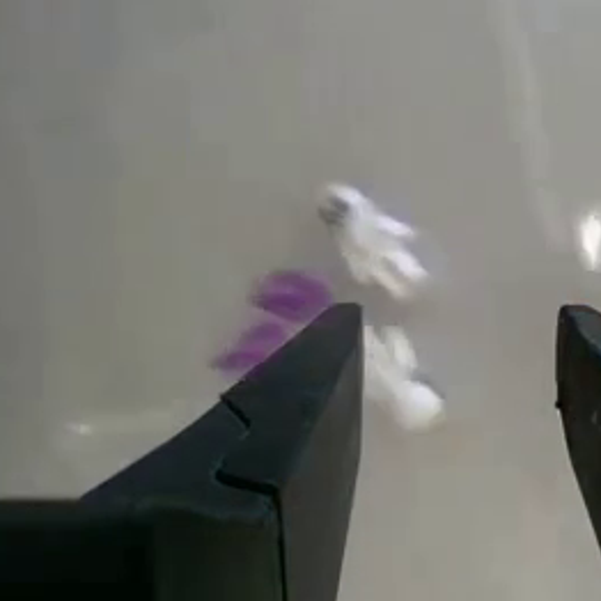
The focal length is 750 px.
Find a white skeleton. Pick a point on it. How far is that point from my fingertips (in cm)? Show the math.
Where the fingertips would meet: pixel (477, 348), depth ≈ 10.9 cm
White skeleton: pixel (372, 235), depth ≈ 20.2 cm
Forward = object depth - fingertip depth = 20.2 - 10.9 = 9.3 cm
Right of the fingertips ≈ -1.9 cm
Down from the fingertips ≈ -1.5 cm
Distance = sqrt(forward^2 + right^2 + down^2) = sqrt(9.3^2 + (-1.9)^2 + (-1.5)^2) = 9.6 cm
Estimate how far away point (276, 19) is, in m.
0.22
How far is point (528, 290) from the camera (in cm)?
19.2
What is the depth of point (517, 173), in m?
0.19
